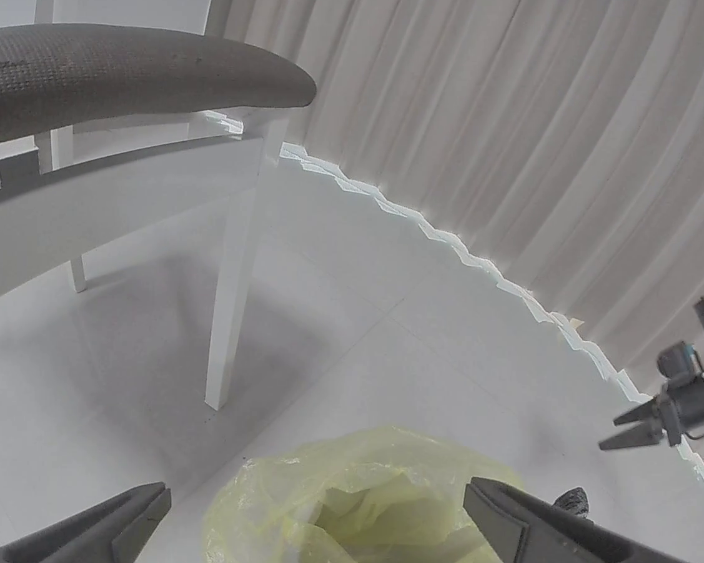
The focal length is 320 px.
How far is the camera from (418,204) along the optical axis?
1.436 meters

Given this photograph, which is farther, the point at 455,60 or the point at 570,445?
the point at 455,60

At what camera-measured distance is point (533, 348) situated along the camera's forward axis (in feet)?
3.250

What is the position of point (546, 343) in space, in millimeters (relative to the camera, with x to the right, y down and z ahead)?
(696, 202, 1064)

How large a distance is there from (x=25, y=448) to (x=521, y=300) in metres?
1.514

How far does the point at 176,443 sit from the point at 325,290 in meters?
0.493

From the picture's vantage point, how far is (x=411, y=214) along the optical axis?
1.447 meters

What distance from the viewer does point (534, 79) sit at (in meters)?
1.033

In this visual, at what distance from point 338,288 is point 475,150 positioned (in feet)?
2.679

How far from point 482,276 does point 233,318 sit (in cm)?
114.2

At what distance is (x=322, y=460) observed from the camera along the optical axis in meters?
0.204

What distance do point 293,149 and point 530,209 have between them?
112.7 cm

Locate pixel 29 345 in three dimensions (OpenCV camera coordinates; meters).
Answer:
(-0.524, 0.087, 0.366)

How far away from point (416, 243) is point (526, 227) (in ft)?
1.445

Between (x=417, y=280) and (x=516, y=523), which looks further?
(x=417, y=280)

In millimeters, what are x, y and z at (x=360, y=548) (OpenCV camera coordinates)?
(17, 271, 267)

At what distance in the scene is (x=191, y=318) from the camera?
55.6 centimetres

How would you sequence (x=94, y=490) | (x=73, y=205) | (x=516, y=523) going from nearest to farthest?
(x=516, y=523)
(x=73, y=205)
(x=94, y=490)

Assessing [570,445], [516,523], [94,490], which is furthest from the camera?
[570,445]

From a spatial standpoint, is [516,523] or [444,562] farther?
[444,562]

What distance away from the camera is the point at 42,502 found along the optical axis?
0.224 m

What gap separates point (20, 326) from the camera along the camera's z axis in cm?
37.9

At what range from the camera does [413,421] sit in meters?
0.573
